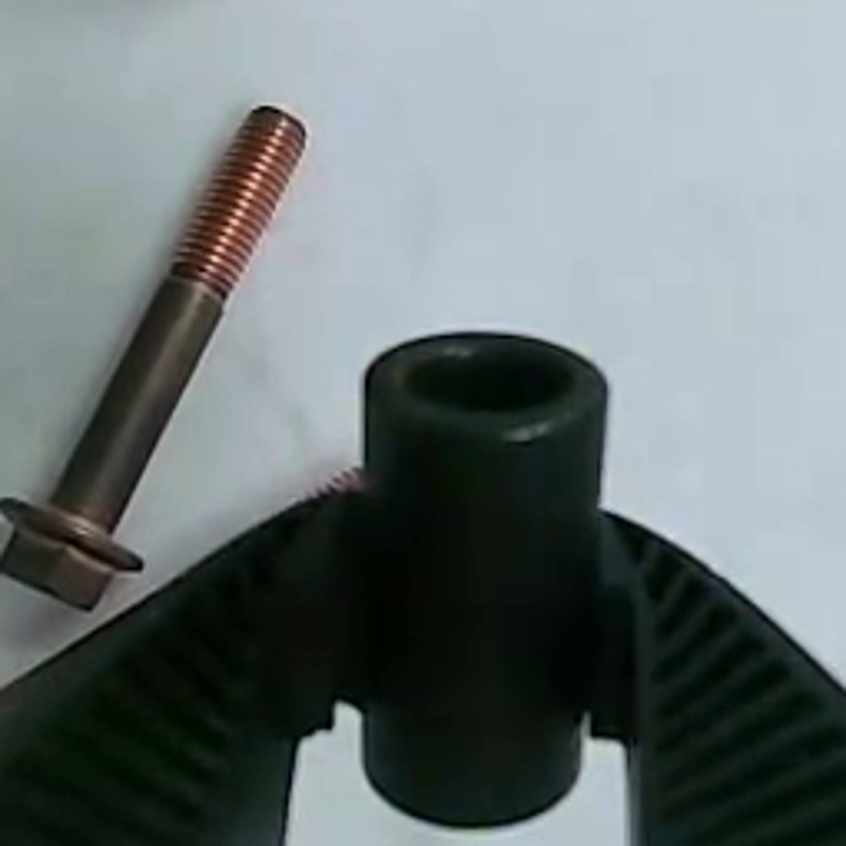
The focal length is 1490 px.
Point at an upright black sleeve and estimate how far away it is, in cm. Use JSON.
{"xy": [486, 456], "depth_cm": 11.7}
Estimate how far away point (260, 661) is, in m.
0.11
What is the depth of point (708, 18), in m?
0.23
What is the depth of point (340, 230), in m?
0.22
